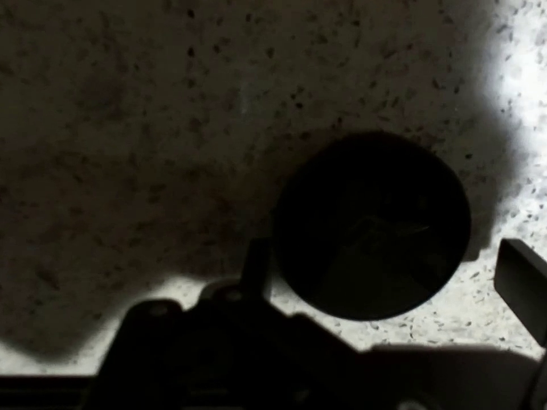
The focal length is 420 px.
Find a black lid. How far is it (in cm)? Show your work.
Position in the image: (368, 228)
Opposite edges: (317, 308), (422, 149)
Size in pixels = √((422 − 317)² + (308 − 149)²) = 191 px
Physical size ≈ 7.4 cm
Depth = focal length × physical size / size in pixels = 420 × 7.4 / 191 = 16.3 cm
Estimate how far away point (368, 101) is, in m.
0.15
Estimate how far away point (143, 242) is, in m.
0.16
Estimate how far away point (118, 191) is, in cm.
15.6
